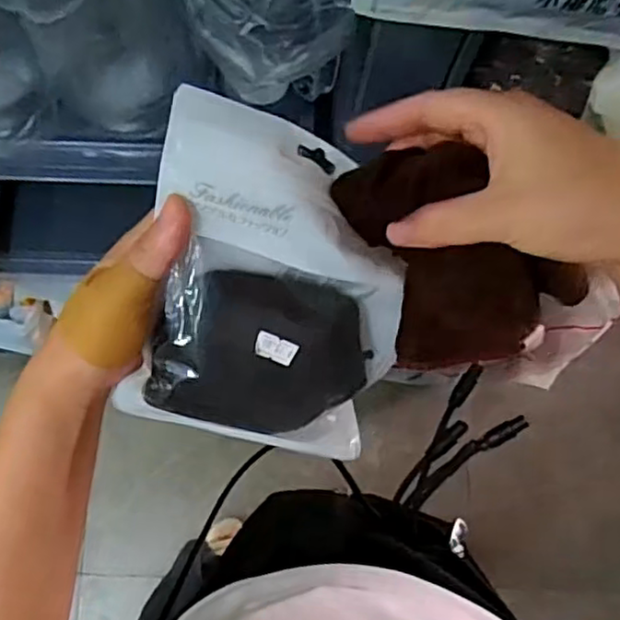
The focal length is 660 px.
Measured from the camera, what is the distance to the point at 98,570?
4.122 ft

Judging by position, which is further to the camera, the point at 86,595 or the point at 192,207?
the point at 86,595

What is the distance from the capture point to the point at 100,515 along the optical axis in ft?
4.191

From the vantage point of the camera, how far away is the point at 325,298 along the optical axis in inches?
13.15

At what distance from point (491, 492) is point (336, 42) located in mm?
1126

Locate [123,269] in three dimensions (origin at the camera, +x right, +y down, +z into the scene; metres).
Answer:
(-0.083, -0.017, 0.290)

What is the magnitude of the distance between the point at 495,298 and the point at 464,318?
0.67 inches

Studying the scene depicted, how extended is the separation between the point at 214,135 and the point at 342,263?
3.22 inches

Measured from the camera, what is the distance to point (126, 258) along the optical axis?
11.45 inches

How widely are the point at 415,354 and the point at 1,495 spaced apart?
220 millimetres

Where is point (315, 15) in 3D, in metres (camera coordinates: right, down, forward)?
(0.002, -0.193, 0.457)

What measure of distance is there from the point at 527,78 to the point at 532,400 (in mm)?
921

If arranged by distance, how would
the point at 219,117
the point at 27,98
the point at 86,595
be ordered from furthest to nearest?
the point at 86,595
the point at 27,98
the point at 219,117

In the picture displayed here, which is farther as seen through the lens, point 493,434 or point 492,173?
point 493,434

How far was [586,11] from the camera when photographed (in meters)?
0.350

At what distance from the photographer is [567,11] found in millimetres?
350

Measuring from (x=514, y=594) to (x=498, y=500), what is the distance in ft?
0.642

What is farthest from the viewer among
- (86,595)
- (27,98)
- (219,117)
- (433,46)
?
(86,595)

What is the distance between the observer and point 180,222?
0.952 ft

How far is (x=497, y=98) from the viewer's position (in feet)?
0.965

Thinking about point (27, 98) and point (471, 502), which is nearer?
point (27, 98)

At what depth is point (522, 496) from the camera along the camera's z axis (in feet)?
4.429

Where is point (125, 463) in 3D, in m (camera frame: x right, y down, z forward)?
(-0.380, 0.319, 1.304)
